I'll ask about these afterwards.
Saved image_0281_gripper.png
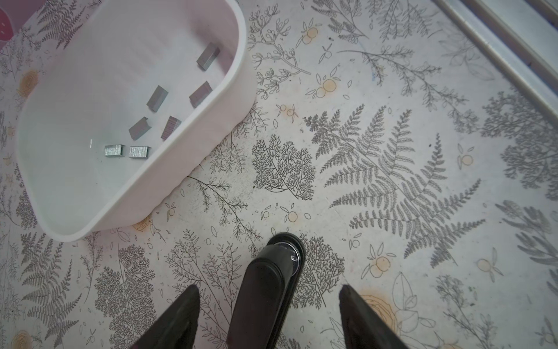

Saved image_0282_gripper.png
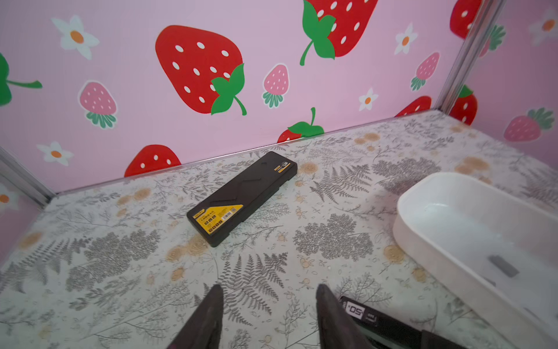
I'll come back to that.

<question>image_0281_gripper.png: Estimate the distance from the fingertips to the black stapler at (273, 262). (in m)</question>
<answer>0.031 metres</answer>
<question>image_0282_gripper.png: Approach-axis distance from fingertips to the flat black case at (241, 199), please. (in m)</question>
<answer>0.275 metres</answer>
